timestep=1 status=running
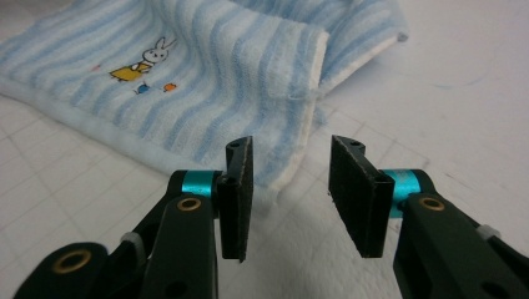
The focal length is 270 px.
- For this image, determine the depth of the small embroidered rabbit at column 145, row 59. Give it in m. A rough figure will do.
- around 0.20 m
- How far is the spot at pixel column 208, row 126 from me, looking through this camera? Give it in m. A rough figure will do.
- around 0.16 m
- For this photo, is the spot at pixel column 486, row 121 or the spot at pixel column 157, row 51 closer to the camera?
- the spot at pixel column 486, row 121
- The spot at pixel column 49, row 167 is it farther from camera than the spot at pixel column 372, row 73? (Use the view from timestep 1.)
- no
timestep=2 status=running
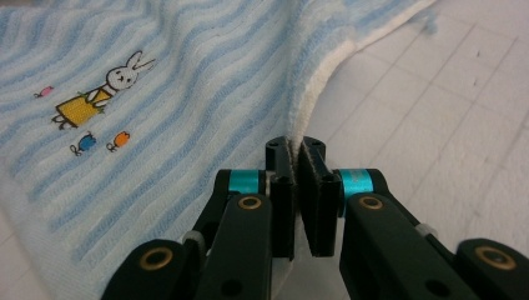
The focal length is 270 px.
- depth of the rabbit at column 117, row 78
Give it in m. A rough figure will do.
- around 0.15 m
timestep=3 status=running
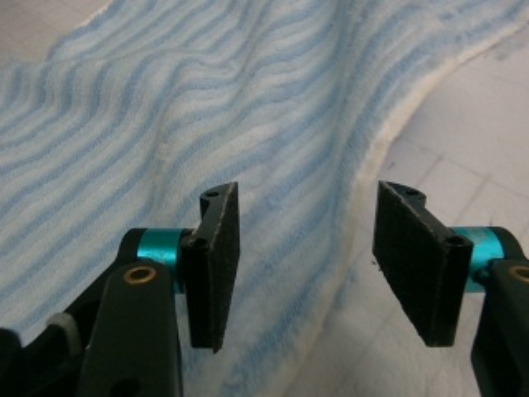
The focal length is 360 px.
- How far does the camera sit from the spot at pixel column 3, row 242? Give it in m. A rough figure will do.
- around 0.16 m
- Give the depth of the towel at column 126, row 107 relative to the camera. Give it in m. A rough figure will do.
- around 0.20 m
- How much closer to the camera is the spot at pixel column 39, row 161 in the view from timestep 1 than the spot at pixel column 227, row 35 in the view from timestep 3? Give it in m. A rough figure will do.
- 0.07 m
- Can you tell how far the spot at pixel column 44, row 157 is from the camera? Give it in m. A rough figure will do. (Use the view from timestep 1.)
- around 0.15 m
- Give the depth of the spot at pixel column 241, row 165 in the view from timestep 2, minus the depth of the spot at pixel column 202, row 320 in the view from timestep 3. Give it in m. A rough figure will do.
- 0.04 m
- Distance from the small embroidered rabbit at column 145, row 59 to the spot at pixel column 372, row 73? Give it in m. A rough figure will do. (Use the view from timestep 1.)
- around 0.17 m
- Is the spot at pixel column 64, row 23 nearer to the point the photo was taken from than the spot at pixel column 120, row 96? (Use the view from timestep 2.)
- no
